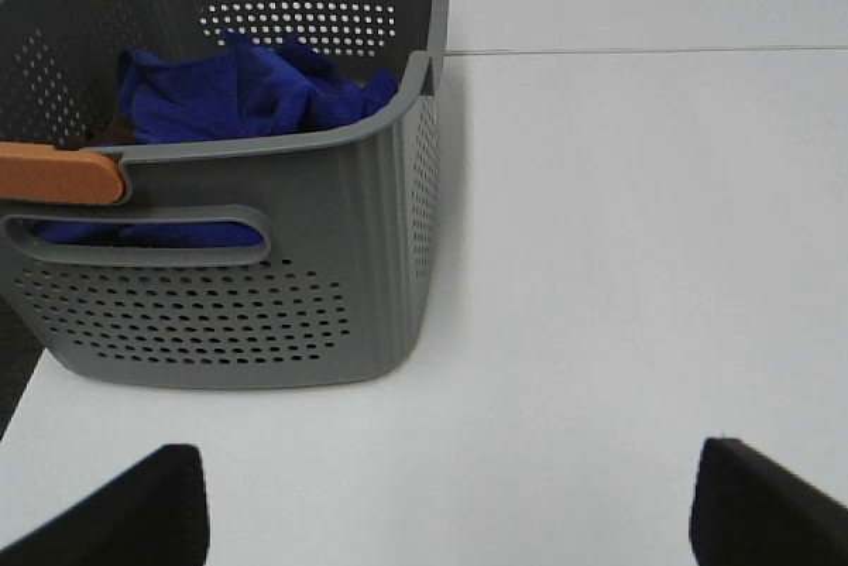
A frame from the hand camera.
Q1. Could a small rightward step, from the camera's view, help line the gripper up with the orange handle grip?
A1. No

Q2. If you had to nudge the orange handle grip out of the gripper's reach, which direction, right or left, in the camera frame would you nudge it?
A2. Left

